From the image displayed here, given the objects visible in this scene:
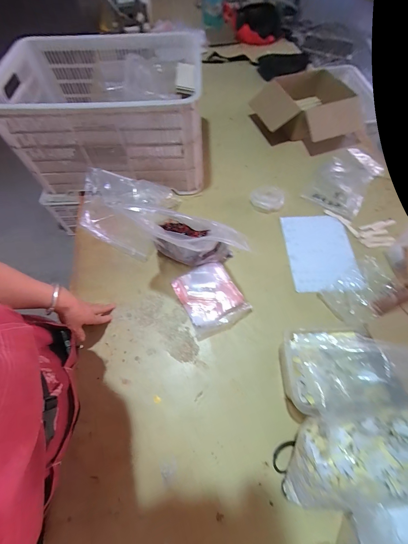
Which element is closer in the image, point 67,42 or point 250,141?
point 67,42

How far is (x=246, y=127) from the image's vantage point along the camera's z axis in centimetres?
100.1

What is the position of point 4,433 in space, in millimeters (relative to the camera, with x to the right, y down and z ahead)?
(-174, 141, 206)

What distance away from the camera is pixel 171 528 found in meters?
0.463

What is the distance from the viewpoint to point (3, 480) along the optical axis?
0.643ft

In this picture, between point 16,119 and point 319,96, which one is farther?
point 319,96

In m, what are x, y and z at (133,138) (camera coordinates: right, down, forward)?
(-0.200, -0.375, 0.662)

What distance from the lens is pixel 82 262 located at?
28.40 inches

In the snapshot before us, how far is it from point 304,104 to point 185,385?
1229mm

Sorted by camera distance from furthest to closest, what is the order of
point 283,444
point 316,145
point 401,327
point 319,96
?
1. point 319,96
2. point 316,145
3. point 283,444
4. point 401,327

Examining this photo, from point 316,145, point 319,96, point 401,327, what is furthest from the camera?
point 319,96

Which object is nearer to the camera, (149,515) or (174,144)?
(149,515)

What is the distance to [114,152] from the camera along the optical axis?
2.297 ft

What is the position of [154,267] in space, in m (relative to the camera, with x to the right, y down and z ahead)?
(-0.154, -0.014, 0.728)

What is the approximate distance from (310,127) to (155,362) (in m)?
0.979

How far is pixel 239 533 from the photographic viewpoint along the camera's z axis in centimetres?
44.4

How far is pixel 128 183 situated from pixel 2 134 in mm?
355

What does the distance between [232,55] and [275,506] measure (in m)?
1.772

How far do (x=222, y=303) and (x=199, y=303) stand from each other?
63mm

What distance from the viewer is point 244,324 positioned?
0.642 m

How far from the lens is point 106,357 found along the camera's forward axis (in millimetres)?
609

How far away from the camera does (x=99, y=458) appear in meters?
0.515

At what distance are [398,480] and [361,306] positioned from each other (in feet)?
1.224
